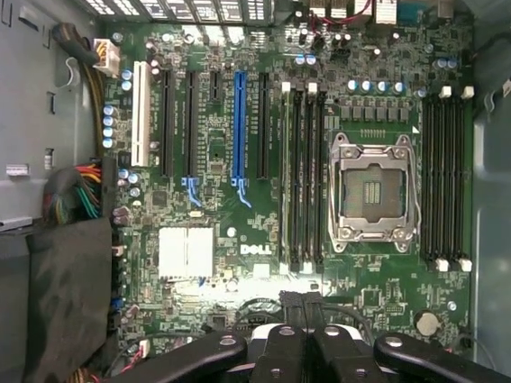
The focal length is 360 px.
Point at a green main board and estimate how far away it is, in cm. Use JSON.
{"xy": [387, 283], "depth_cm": 31.4}
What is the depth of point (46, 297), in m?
0.199
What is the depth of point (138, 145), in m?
0.292
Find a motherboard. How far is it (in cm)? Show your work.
Location: (294, 158)
Edge pixels: (119, 180), (470, 180)
Size in pixels = 470 - 119 = 351 px
Real size ≈ 30.6 cm
Distance from the camera = focal length · real size / size in pixels = 360 · 30.6 / 351 = 31.4 cm
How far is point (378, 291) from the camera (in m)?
0.313
